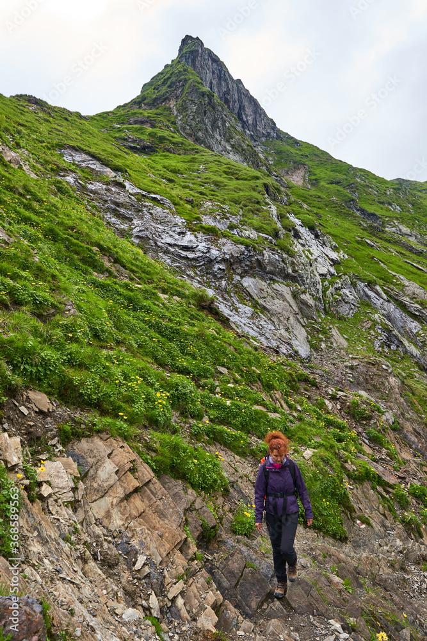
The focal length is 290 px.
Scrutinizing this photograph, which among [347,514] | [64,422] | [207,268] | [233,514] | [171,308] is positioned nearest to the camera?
[64,422]

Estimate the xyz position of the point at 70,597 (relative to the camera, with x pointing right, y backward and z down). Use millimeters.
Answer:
(-1995, -4094, 3852)

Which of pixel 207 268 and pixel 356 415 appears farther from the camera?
pixel 207 268

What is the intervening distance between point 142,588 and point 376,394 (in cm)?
2438

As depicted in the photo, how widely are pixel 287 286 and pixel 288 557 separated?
2939cm

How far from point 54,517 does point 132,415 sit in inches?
132

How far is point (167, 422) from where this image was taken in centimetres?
934

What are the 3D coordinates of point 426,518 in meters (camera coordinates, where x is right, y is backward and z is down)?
(9.15, -12.67, 8.53)

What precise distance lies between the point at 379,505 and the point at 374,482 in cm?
94

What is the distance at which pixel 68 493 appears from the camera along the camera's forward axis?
5.55 m

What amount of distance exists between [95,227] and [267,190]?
54.3 m

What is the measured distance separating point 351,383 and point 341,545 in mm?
17245

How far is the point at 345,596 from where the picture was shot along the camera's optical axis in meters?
7.59

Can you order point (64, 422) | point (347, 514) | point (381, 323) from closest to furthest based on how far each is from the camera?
point (64, 422)
point (347, 514)
point (381, 323)

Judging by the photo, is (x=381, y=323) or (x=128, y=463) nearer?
(x=128, y=463)

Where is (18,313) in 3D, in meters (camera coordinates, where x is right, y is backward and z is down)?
(-5.43, -8.21, -0.19)

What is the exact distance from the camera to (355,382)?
25297 mm

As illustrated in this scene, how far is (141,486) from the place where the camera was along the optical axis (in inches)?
268

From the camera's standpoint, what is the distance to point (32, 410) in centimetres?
637

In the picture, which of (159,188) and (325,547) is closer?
(325,547)

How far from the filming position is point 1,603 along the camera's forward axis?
3219 millimetres

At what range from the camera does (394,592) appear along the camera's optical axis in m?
8.74

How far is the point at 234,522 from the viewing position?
8.00 metres
